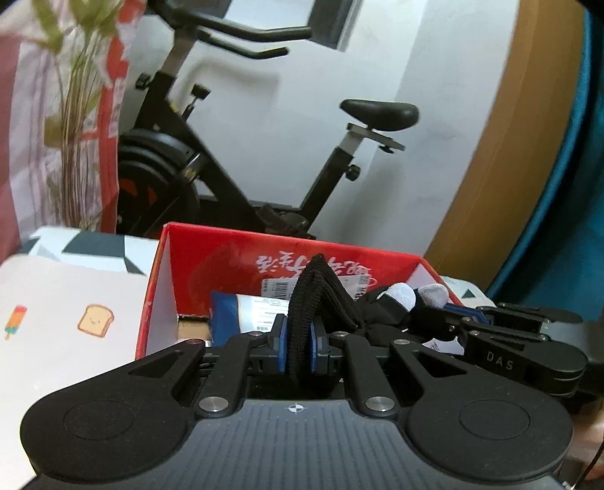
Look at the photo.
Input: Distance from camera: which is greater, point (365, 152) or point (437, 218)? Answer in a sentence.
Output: Ranking point (365, 152) and point (437, 218) by depth, the farther comes out as point (365, 152).
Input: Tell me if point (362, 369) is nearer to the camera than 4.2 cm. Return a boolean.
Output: false
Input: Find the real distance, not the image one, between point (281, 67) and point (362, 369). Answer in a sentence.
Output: A string stretched from point (281, 67) to point (362, 369) would measure 108.0 cm.
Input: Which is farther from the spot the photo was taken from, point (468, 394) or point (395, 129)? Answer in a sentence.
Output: Of the pair point (468, 394) and point (395, 129), the one farther out is point (395, 129).
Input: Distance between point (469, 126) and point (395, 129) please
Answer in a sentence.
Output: The distance separating point (469, 126) and point (395, 129) is roughly 22.2 cm.
